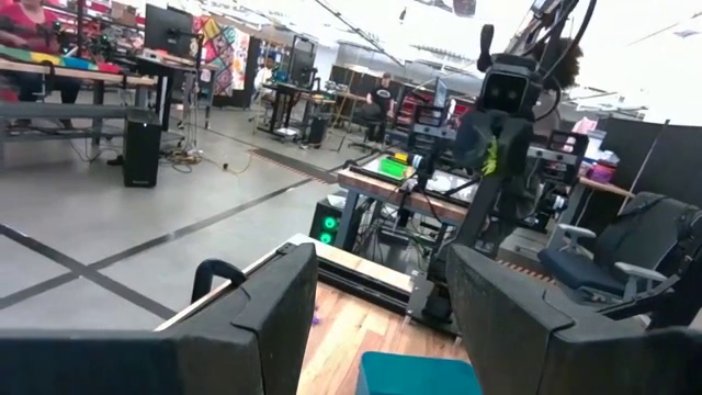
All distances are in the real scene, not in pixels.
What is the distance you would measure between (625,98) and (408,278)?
4999 millimetres

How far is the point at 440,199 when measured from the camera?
181.8 centimetres

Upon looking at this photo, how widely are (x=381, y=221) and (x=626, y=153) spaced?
2.672 metres

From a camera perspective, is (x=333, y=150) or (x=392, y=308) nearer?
(x=392, y=308)

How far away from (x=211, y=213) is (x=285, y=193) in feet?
3.633

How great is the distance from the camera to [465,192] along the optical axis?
1994 millimetres

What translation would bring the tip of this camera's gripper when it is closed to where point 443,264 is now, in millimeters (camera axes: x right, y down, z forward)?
(171, 111, 604)

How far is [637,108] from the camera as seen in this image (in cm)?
436.7

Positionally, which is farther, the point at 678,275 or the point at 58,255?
the point at 58,255

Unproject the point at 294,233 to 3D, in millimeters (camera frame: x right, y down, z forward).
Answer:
(-520, 290, 3151)

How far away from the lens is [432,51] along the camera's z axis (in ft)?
16.845

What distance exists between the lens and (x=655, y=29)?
3.972 metres

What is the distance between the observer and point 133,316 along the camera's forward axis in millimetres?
1734

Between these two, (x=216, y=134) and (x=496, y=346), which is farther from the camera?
(x=216, y=134)

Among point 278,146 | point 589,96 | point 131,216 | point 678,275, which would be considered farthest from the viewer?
point 278,146

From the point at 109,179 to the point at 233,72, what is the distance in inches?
124.78

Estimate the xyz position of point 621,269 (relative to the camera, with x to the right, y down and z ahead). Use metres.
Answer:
(1.568, 0.404, 2.055)

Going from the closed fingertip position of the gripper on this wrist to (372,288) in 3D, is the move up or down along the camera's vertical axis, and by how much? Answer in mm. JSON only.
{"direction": "down", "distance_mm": 179}

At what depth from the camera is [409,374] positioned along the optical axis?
536 mm

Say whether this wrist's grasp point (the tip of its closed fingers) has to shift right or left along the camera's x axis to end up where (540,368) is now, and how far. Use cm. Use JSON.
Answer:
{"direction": "right", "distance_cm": 2.3}

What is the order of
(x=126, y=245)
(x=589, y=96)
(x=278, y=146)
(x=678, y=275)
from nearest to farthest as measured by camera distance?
(x=678, y=275), (x=126, y=245), (x=589, y=96), (x=278, y=146)

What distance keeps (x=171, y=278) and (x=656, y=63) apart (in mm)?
5462

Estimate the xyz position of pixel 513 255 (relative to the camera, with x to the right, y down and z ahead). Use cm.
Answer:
(158.1, 53.9, 348.4)

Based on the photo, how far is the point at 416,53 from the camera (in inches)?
205.50

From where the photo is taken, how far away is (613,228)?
2.453m

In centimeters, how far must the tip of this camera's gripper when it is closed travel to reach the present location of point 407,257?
286.2

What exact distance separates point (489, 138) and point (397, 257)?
2558mm
